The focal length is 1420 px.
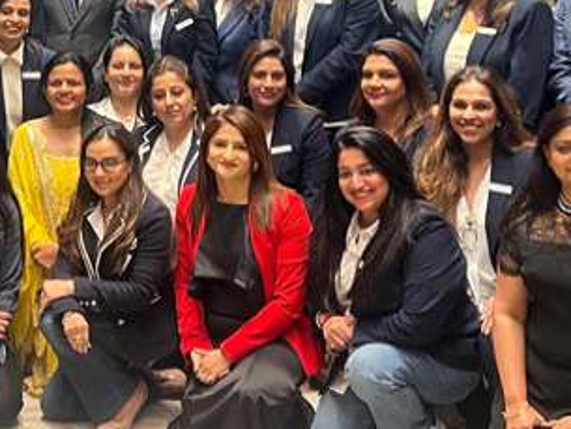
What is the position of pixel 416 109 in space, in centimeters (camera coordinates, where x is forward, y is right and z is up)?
(415, 36, 30)

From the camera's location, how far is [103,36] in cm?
509

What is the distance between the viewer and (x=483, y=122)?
3.72m

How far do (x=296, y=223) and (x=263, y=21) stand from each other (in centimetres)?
128

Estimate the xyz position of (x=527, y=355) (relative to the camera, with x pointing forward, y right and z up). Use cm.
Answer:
(335, 53, -31)

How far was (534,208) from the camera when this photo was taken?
3.28m

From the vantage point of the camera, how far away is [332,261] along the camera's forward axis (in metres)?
3.72

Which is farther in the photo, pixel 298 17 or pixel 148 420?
pixel 298 17

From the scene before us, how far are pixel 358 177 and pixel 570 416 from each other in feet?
2.46

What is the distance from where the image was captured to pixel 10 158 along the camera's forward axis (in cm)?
433

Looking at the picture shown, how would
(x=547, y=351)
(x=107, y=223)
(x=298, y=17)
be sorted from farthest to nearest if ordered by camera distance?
(x=298, y=17) > (x=107, y=223) > (x=547, y=351)

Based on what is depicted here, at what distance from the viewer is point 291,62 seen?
4346 mm

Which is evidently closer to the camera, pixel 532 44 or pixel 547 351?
pixel 547 351

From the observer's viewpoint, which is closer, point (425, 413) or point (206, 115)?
point (425, 413)

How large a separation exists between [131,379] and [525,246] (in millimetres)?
1258

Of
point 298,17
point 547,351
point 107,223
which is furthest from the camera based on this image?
point 298,17

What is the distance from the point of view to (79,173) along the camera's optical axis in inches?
163

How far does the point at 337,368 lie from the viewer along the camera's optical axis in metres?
3.79

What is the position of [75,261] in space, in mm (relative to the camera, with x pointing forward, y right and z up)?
(4000, -589, -134)

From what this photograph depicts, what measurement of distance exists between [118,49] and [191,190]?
2.07ft

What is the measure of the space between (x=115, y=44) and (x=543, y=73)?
1272 mm

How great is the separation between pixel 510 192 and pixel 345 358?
0.60 m

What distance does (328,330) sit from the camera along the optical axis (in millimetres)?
3722
